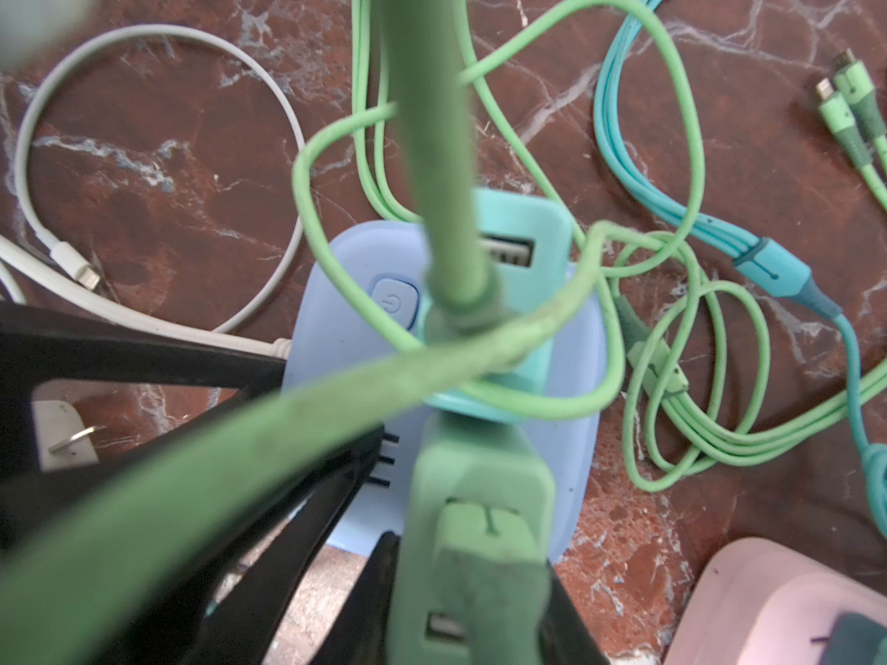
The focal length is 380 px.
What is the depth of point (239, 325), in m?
0.147
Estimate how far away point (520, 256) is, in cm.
6.9
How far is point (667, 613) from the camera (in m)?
0.151
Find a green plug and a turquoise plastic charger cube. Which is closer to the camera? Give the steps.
Green plug: pixel (834, 107), depth ≈ 15.9 cm
Turquoise plastic charger cube: pixel (512, 215), depth ≈ 6.9 cm
Compare the depths: 6.9 < 15.9
Closer: turquoise plastic charger cube
